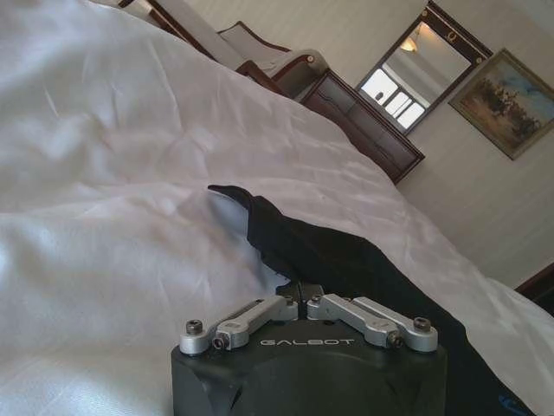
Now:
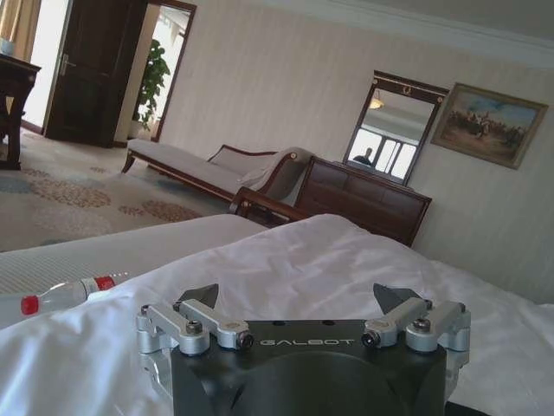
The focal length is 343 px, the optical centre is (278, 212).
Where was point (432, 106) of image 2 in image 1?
[468, 64]
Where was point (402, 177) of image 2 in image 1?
[405, 127]
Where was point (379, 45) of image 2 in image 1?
out of view
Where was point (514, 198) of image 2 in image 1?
[497, 186]
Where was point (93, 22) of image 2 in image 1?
out of view
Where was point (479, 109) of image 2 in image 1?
[510, 86]
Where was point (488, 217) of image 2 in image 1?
[466, 195]
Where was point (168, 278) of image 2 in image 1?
[159, 32]
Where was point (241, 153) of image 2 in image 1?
[255, 39]
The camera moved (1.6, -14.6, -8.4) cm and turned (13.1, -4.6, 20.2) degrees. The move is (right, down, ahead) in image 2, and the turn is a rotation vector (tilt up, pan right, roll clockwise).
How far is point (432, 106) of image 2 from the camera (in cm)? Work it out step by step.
In image 1: (468, 64)
Lens distortion: small
Corrected for the turn = (468, 64) rotated by (-13.1, 4.6, -20.2) degrees = (439, 88)
Parallax in y = 88 − 106 = -18 px
Pixels from centre = 88 − 212 = -124 px
Depth = (focal length × move down − pixels from centre × move ahead) / parallax = (343 × (-14.6) − (-124) × (-8.4)) / (-18) = (-5007.8 − 1041.6) / (-18) = -6049.4 / (-18) = 336.1 cm
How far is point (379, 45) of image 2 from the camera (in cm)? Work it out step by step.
In image 1: out of view, so can't triangulate
Estimated depth ≈ 344.1 cm
